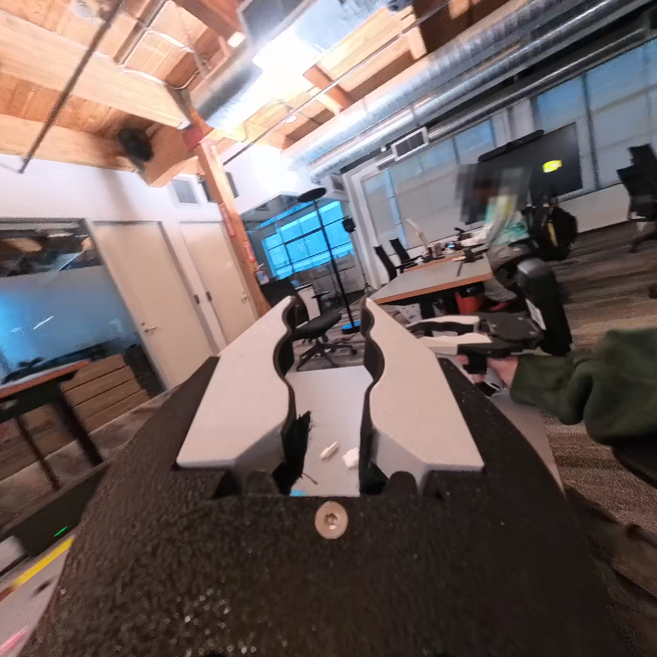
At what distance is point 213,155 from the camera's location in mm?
3521

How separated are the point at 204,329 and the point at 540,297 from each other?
479.8cm

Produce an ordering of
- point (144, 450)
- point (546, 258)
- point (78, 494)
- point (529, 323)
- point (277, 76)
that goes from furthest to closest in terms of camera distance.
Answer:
point (546, 258) > point (277, 76) > point (78, 494) > point (529, 323) > point (144, 450)

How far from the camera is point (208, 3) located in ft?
6.900

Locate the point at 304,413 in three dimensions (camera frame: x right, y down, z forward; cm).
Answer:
(-4.7, 16.9, 54.7)

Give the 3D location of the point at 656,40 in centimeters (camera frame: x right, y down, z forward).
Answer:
(477.3, -419.5, 401.6)

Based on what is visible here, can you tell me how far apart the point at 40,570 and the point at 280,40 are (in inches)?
114.66

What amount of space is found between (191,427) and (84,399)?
418.6 cm

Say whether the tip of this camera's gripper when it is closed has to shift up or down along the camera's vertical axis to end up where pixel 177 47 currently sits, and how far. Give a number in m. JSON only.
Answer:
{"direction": "up", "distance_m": 2.780}

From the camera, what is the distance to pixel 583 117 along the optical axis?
182.08 inches

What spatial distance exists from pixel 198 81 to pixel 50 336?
10.950 feet

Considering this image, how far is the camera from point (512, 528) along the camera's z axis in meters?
0.052

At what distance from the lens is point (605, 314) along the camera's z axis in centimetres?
205.6

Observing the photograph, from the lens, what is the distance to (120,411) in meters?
3.397

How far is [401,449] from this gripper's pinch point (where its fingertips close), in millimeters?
98

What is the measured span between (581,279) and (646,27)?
157.24 inches

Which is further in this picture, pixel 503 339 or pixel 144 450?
pixel 503 339

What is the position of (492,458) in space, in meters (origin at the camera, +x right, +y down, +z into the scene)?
(0.038, 0.030, 0.064)

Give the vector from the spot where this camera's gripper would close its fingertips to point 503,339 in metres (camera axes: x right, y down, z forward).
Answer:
(0.217, 0.029, 0.189)

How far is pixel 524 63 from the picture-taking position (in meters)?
3.791

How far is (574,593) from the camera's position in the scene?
45 millimetres

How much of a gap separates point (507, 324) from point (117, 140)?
17.171 feet

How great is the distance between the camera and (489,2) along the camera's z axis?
3419 millimetres

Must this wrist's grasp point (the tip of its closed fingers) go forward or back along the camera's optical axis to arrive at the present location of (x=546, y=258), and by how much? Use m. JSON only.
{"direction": "forward", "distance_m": 2.482}

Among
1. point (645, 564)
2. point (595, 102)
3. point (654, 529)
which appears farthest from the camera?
point (595, 102)

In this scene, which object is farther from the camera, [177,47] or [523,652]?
[177,47]
